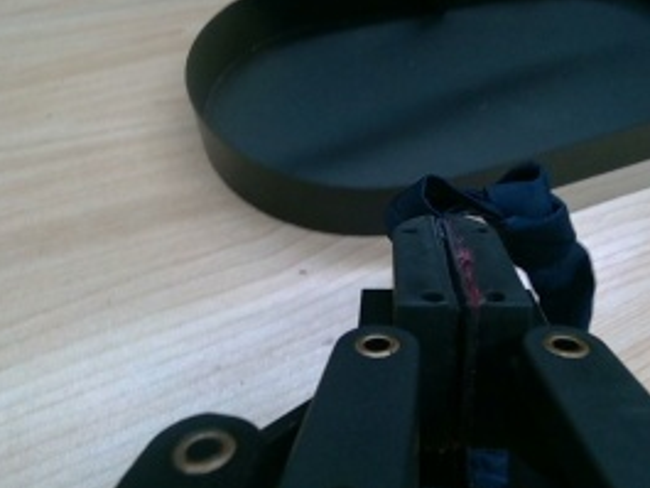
> Distance of the black oval tray at [273, 182] from the lens?
(A) 20.5 cm
(B) 39.7 cm
A
> Is the spot at [234, 378] or the spot at [74, 64] the nearer one?
(A) the spot at [74, 64]
(B) the spot at [234, 378]
B
> How long would a straight line from the black oval tray at [273, 182] to the spot at [383, 273] be?
(A) 5.4 cm
(B) 7.6 cm
(C) 10.7 cm
(D) 3.9 cm
A
> Checking: how far is the spot at [221, 69] from my camera right now?
(A) 27.2 cm
(B) 52.8 cm
A
> Can you tell how far the spot at [383, 273] is from the camera?
(A) 9.6 cm
(B) 20.5 cm
B
